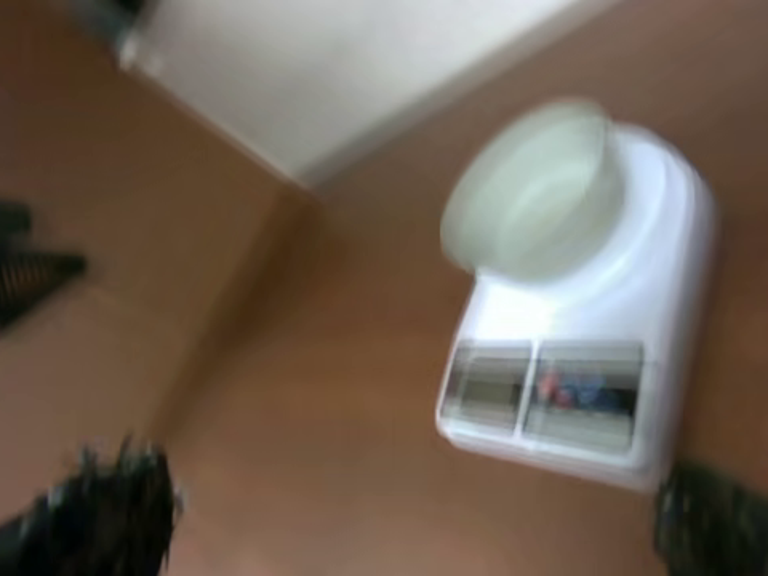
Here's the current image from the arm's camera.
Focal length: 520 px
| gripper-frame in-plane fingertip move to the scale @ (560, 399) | 0.076 metres to the right and 0.107 metres down |
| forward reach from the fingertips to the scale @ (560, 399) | 0.168 metres |
